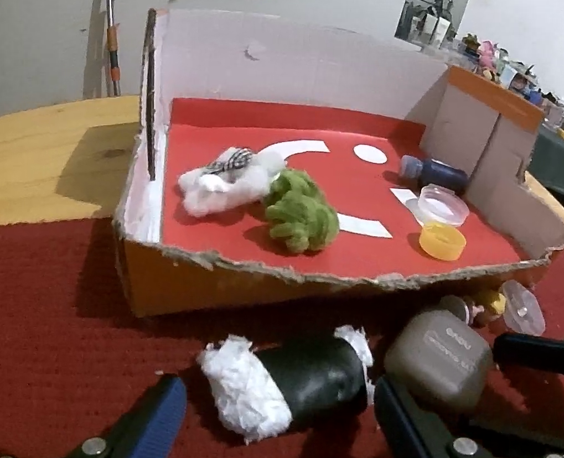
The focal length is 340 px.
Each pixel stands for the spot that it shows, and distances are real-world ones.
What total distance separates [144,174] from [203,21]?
152 mm

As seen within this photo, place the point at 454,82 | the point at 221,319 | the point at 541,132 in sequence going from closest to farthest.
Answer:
the point at 221,319 < the point at 454,82 < the point at 541,132

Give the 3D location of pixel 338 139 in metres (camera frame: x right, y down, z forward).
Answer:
(0.054, -0.088, 0.318)

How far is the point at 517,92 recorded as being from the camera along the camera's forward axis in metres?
1.137

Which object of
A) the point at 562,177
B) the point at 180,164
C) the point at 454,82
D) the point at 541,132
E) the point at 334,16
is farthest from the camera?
the point at 334,16

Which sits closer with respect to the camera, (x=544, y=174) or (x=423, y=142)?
(x=423, y=142)

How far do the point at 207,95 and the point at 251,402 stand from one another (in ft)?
0.828

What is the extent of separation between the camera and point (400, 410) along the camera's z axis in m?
0.084

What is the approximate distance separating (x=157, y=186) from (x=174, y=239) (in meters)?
0.059

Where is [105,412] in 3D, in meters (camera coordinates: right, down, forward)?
(-0.066, 0.065, 0.099)

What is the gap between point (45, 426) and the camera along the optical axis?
0.088 meters

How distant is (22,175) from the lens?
0.703 ft

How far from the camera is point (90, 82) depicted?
3.687 feet

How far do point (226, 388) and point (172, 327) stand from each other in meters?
0.047

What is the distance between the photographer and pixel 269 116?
0.298 meters

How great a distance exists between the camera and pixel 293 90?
29.3 cm

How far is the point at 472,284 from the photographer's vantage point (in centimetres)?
15.1

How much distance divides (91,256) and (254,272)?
0.102m

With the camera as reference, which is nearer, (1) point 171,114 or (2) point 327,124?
(1) point 171,114

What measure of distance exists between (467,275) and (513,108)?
7.84 inches

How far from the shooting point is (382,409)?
95 mm

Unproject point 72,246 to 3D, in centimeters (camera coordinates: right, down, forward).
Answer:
(-11.4, 0.5, 16.0)

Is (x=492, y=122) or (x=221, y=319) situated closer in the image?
(x=221, y=319)
